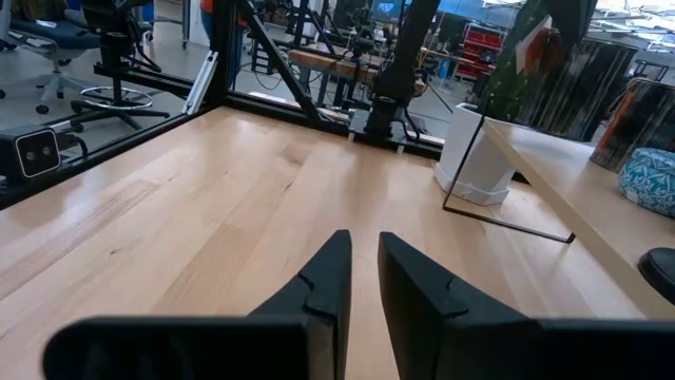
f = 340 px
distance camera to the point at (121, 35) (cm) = 72
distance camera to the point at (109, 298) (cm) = 26
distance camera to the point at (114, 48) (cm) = 72
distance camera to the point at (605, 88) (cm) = 33
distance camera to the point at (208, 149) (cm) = 53
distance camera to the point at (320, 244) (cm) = 38
